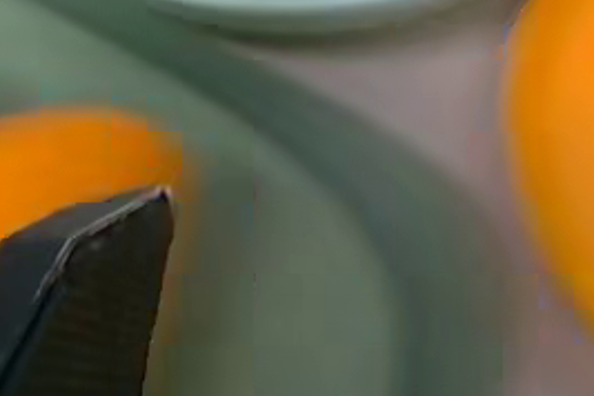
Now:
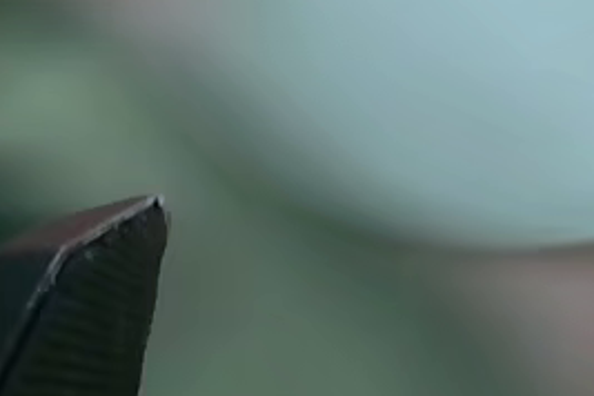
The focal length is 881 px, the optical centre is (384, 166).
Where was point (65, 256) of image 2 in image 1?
on the gripper
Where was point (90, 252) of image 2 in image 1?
on the gripper
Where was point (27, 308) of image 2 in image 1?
on the gripper
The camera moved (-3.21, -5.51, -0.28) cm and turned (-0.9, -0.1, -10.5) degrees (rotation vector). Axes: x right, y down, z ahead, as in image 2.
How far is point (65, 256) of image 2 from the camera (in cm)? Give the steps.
Same point in image 1: it moves with the camera, so can't triangulate
Depth by eye ~ 7.5 cm
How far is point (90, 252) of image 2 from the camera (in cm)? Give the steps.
Same point in image 1: it moves with the camera, so can't triangulate
Depth by eye ~ 7.8 cm
